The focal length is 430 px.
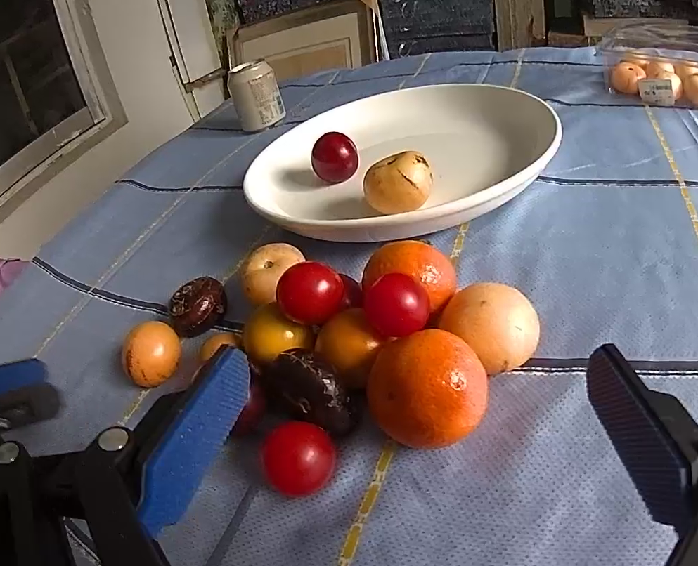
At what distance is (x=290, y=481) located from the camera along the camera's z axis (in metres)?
0.159

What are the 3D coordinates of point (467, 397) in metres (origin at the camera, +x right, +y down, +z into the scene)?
(0.041, 0.042, 0.149)

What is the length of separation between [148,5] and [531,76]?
1.446m

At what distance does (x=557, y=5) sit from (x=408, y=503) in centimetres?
149.4

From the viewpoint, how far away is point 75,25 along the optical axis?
42.40 inches

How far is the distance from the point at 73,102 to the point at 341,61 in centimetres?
97.6

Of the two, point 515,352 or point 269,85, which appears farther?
point 269,85

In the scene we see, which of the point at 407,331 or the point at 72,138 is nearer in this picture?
the point at 407,331

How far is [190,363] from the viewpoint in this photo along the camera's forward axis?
250mm

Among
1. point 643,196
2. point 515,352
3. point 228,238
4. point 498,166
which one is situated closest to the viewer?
point 515,352

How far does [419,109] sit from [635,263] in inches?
11.03

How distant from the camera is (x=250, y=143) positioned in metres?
0.518

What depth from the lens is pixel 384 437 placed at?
182 mm

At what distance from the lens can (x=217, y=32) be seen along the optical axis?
1.503 metres

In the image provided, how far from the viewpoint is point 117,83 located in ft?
4.046

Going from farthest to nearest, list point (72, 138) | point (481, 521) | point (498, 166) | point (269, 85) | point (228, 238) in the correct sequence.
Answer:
point (72, 138) → point (269, 85) → point (228, 238) → point (498, 166) → point (481, 521)

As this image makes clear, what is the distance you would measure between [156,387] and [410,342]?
16.8cm

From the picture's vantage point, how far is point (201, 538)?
16.2 cm

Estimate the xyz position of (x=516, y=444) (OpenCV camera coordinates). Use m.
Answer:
(0.066, 0.068, 0.159)

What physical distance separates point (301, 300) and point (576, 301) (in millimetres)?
139

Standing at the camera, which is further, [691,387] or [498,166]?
[498,166]

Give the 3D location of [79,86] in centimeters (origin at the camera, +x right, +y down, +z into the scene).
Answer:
(-98.2, -63.4, 118.8)

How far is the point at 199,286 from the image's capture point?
0.270 m
